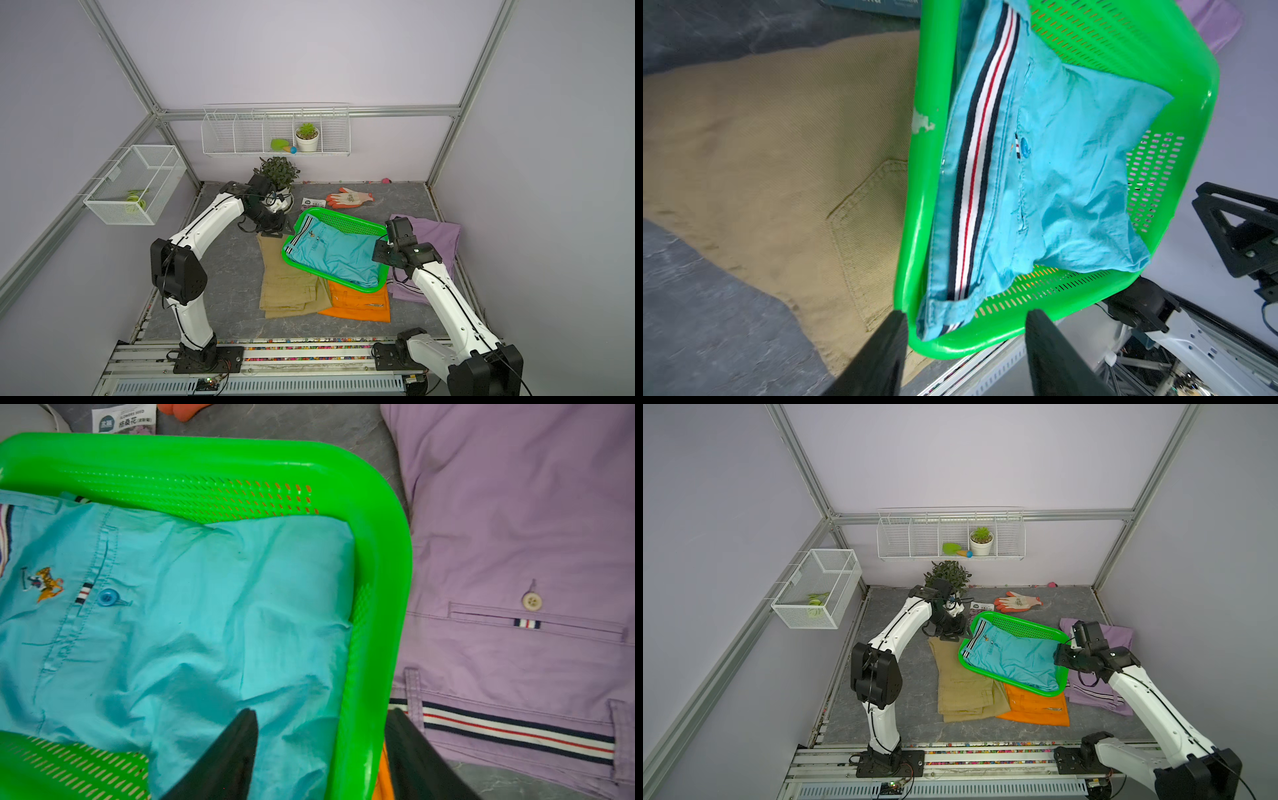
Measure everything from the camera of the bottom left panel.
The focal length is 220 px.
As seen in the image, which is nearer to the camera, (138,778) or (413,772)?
(413,772)

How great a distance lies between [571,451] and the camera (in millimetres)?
185

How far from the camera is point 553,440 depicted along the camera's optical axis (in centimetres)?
18.9

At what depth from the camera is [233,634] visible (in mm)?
184

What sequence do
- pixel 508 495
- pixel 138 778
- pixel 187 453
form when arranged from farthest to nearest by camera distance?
pixel 508 495 > pixel 138 778 > pixel 187 453

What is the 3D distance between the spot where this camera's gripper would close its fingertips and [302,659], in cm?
7.2

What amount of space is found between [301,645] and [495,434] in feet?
0.795

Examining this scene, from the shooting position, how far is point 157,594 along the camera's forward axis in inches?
7.89

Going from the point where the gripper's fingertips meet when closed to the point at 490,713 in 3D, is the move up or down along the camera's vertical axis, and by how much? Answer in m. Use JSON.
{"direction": "down", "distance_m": 0.039}

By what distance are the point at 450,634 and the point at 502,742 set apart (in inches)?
3.47

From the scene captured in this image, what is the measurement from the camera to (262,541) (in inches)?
7.29

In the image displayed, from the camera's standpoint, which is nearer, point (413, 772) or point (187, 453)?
point (413, 772)

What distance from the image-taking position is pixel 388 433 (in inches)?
9.55

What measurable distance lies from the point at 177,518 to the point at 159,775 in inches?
7.86

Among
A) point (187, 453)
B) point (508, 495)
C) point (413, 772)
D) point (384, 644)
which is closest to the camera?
point (413, 772)

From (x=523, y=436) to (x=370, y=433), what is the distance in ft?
0.453

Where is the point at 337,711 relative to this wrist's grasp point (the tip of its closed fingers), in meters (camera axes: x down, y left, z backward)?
(0.027, -0.014, -0.067)

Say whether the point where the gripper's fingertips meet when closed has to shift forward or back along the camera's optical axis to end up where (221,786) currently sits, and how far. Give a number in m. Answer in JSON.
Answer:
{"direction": "back", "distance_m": 0.030}

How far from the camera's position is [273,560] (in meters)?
0.174

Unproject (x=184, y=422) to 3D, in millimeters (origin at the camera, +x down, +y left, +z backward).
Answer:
(-219, 177, -296)

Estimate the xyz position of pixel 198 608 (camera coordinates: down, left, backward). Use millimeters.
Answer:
(8, 103, -194)

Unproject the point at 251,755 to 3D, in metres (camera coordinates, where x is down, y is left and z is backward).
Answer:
(0.060, 0.027, -0.090)

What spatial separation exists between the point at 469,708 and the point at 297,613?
162mm

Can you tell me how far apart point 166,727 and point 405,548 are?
8.23 inches

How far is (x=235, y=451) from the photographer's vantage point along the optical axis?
0.470ft

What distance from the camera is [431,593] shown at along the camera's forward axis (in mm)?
199

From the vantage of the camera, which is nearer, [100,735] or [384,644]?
[384,644]
